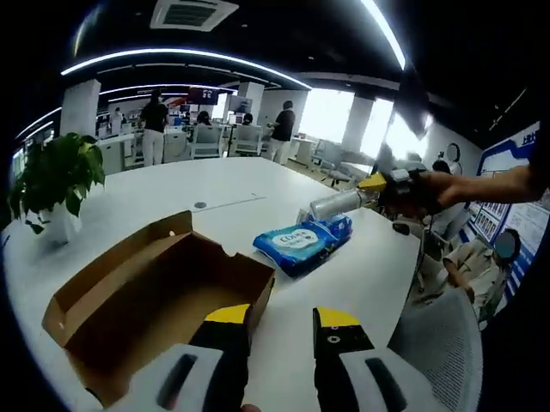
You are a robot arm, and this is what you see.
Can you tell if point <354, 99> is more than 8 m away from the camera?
nope
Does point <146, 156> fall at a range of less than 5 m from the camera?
yep
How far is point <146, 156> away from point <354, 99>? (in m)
4.55 m
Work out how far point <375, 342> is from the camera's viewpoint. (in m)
0.24 m
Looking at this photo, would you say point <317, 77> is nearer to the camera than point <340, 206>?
nope
